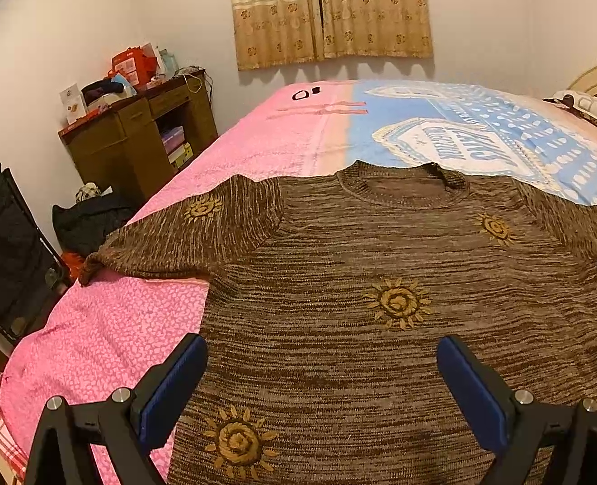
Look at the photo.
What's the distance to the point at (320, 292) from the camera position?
221 mm
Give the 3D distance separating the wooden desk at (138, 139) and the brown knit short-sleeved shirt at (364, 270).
1621 mm
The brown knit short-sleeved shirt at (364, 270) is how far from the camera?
229 mm
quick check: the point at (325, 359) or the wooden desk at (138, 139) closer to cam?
the point at (325, 359)
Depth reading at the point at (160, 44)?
1723 mm
